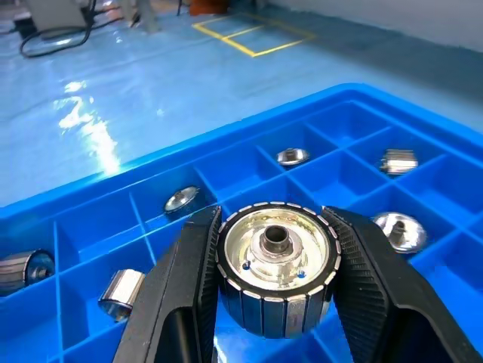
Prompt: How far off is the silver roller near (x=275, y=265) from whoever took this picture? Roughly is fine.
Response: around 8 centimeters

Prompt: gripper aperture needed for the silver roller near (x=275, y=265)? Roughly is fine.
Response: around 3 centimeters

